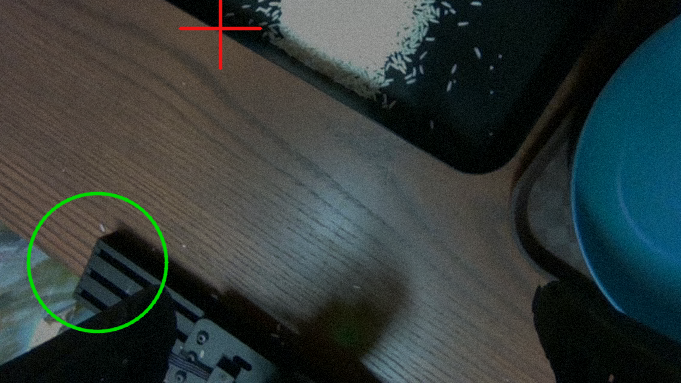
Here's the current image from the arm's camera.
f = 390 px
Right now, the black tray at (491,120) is 19.3 centimeters from the gripper tips.
